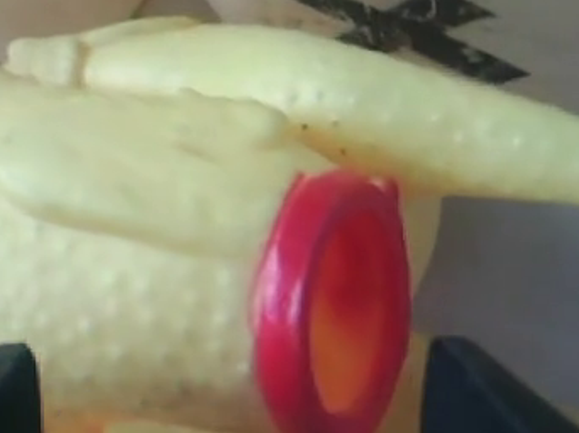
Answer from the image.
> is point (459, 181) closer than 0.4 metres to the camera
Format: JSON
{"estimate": true}
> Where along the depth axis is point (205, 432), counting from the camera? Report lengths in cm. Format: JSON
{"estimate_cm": 14.8}
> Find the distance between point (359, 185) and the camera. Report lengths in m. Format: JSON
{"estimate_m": 0.142}
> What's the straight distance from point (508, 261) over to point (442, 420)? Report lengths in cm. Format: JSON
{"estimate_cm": 13.5}
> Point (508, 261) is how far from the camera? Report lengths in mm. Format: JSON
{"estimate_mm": 239}
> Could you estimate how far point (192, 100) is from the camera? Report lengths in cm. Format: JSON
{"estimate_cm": 14.9}
